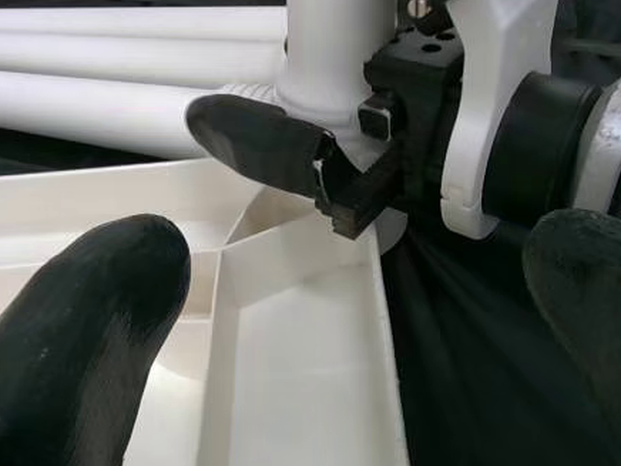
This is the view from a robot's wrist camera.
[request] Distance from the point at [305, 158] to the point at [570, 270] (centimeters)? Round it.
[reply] 9 centimeters.
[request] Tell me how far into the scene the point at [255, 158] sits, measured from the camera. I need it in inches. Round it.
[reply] 7 inches.
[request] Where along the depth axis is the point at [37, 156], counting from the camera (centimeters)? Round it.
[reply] 31 centimeters.
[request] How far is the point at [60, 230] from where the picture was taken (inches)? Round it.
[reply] 9 inches.
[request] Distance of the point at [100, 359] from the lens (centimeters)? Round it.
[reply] 7 centimeters.
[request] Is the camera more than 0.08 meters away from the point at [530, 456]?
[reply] Yes.
